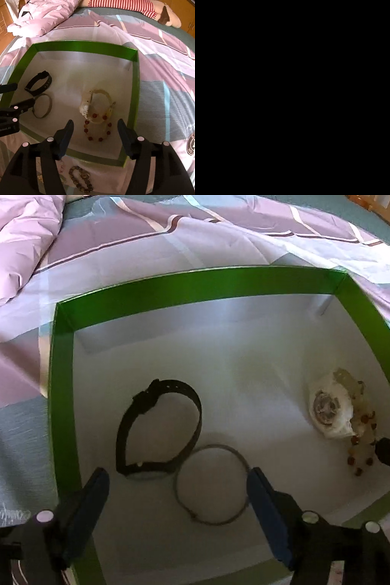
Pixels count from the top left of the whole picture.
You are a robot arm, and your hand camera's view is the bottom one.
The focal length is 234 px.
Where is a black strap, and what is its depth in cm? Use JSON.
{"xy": [173, 384], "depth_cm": 19.4}
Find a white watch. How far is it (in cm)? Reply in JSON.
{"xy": [327, 405], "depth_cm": 15.8}
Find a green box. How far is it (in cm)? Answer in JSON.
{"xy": [196, 281], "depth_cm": 16.2}
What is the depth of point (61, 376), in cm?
14.0
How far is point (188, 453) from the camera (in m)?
0.176
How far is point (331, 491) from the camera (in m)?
0.158
